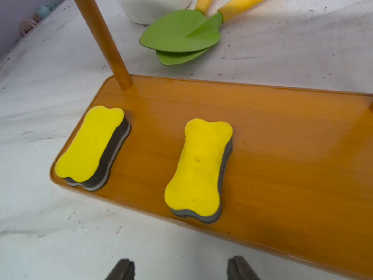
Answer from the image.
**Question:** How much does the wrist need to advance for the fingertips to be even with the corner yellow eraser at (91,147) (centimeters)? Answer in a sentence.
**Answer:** To be level with the corner yellow eraser at (91,147), the gripper must still advance 9.6 centimetres.

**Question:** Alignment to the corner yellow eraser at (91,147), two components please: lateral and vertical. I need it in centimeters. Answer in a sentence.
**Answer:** Aiming the tool tip at the corner yellow eraser at (91,147) without moving forward requires 7.5 centimetres left and 1.1 centimetres up.

